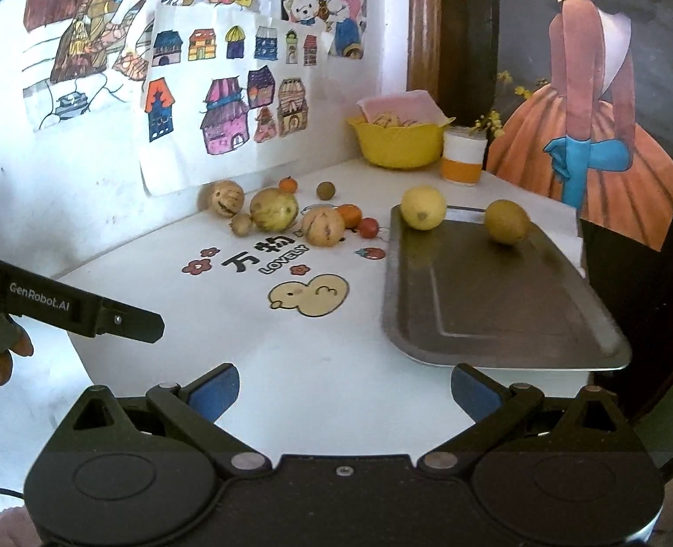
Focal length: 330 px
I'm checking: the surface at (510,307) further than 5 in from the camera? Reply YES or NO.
YES

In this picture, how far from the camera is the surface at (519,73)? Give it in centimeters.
About 64.9 cm

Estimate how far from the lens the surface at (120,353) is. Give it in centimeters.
About 20.6 cm

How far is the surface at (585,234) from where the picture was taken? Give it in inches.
About 28.6 in

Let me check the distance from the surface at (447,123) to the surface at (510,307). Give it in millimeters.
About 445 mm

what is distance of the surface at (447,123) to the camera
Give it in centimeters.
About 56.1 cm

